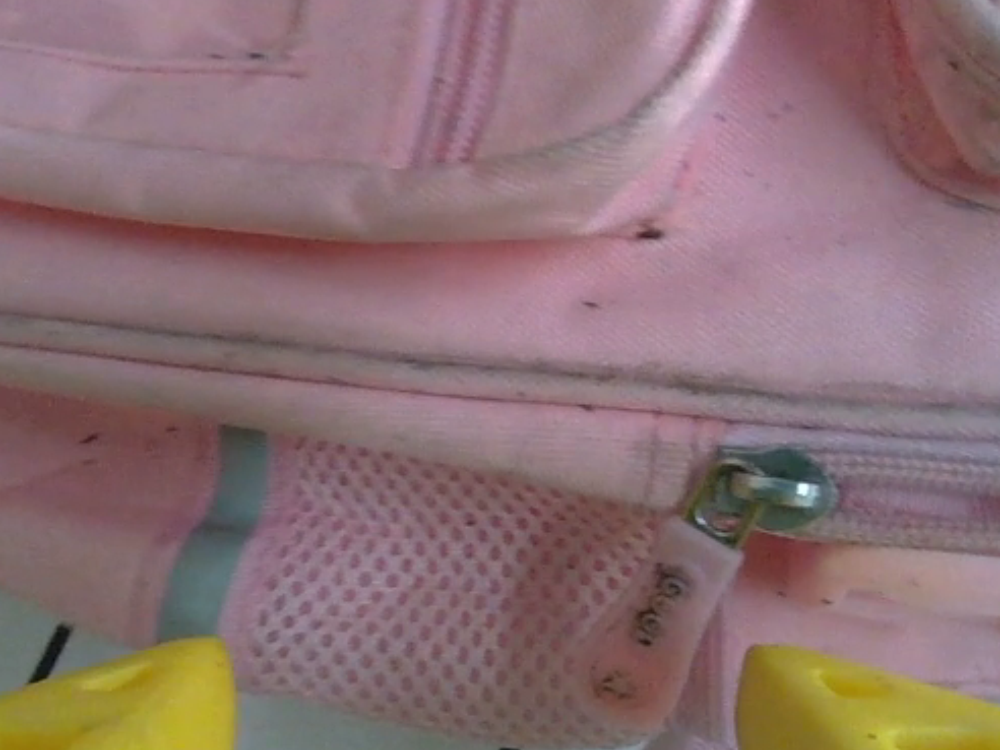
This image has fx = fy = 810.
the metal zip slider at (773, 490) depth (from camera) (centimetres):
9.5
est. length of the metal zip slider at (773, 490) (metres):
0.017
